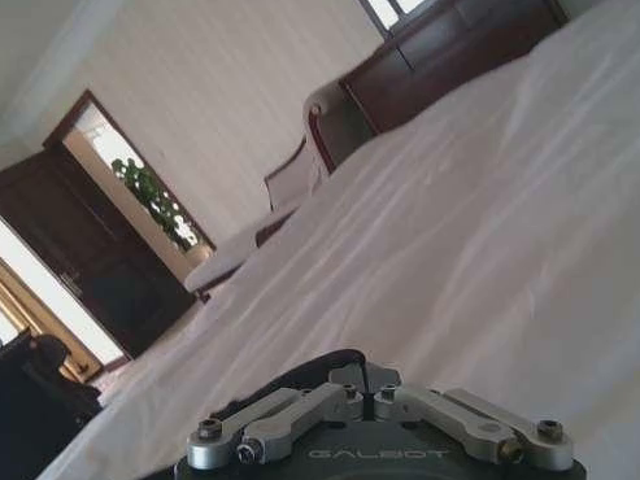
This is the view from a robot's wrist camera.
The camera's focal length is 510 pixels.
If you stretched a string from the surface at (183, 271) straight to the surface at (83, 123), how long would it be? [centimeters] Roughly 166.6cm
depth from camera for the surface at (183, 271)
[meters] Roughly 5.278m
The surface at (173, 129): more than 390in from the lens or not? No
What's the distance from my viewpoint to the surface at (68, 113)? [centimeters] Roughly 446.1cm
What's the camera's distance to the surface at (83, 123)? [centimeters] Roughly 462.7cm
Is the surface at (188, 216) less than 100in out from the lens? No
